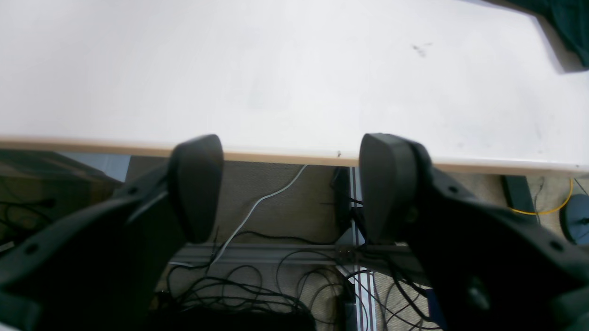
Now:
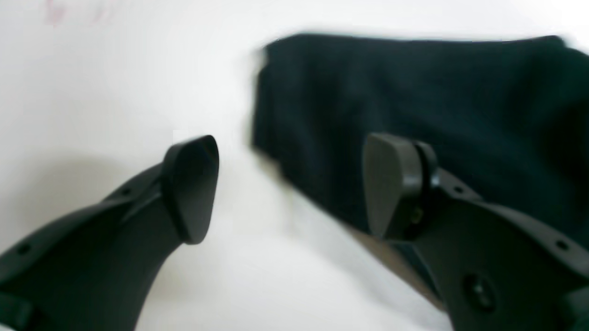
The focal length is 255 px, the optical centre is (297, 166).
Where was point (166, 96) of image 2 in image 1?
out of view
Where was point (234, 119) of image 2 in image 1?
out of view
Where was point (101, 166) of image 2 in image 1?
out of view
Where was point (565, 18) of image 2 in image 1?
out of view
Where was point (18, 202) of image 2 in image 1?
out of view
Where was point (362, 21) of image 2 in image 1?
out of view
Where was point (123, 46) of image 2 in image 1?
out of view
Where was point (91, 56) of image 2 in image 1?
out of view
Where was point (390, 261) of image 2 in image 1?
out of view
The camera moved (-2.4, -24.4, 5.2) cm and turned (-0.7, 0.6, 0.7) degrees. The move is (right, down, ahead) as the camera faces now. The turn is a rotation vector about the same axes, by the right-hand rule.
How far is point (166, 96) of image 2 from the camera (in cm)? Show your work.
Match in image 1: out of view, so can't triangulate
Depth ≈ 21.9 cm
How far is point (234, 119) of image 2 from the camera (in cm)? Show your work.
Match in image 1: out of view, so can't triangulate
Depth ≈ 21.4 cm
